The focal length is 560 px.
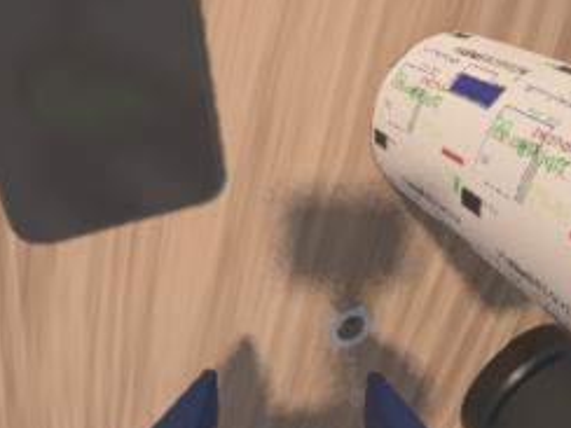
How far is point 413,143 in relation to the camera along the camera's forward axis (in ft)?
0.550

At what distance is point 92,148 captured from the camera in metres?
0.160

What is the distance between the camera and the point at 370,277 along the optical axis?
0.229m

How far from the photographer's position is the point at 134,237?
186 mm

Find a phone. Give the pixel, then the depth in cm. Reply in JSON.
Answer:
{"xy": [71, 10], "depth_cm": 14.1}

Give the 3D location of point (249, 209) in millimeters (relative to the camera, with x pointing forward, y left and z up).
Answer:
(196, 13, 2)

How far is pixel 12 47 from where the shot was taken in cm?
13.9

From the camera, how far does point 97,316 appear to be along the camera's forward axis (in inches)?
7.63

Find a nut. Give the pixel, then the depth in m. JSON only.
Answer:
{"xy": [347, 330], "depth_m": 0.232}

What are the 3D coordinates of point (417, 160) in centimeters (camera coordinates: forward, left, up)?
(16.7, -4.0, 1.7)

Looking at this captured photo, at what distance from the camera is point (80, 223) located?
16.8 centimetres

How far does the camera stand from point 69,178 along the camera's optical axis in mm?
161
